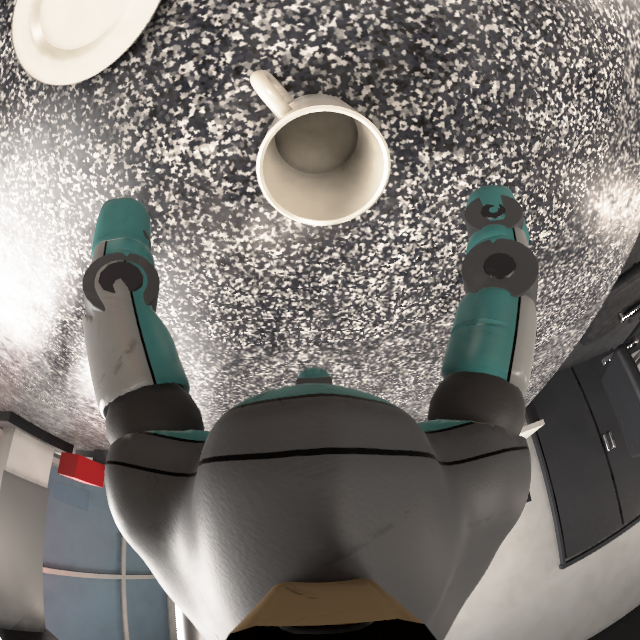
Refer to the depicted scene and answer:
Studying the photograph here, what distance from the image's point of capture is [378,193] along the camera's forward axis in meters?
0.182

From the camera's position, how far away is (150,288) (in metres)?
0.069

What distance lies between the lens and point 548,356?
0.606 meters

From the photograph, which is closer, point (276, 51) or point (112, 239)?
point (112, 239)

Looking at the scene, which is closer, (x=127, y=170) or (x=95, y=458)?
(x=127, y=170)

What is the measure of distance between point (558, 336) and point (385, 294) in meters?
0.502

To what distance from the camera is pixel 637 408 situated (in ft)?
2.184

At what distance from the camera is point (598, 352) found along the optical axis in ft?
8.409

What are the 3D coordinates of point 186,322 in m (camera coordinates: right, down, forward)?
(-0.202, 0.004, 0.411)

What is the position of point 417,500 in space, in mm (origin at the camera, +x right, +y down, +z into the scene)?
(12, 22, 30)

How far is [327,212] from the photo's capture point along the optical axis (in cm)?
20.6

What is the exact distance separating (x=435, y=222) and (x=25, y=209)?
519 mm

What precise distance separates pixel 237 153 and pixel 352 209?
13.0 centimetres

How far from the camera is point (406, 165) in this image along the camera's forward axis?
0.253m

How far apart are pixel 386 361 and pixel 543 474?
318.6 centimetres

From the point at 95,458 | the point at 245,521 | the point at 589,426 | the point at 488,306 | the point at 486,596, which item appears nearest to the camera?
the point at 245,521

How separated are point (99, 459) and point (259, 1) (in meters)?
1.733

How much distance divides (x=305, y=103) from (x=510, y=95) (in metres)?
0.215

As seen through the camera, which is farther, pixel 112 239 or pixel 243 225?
pixel 243 225

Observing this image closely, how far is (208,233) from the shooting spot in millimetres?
299

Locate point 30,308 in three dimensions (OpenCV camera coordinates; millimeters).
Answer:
(-529, -21, 347)

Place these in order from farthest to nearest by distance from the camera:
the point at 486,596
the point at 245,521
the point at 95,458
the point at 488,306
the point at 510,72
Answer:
the point at 486,596
the point at 95,458
the point at 510,72
the point at 488,306
the point at 245,521

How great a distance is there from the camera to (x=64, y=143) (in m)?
0.180
